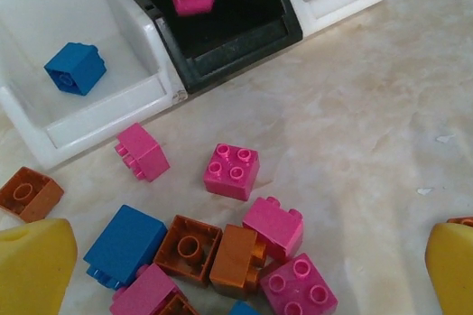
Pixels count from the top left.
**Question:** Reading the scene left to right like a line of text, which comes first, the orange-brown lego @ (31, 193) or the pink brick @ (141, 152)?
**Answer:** the orange-brown lego

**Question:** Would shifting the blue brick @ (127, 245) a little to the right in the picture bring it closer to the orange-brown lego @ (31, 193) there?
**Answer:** no

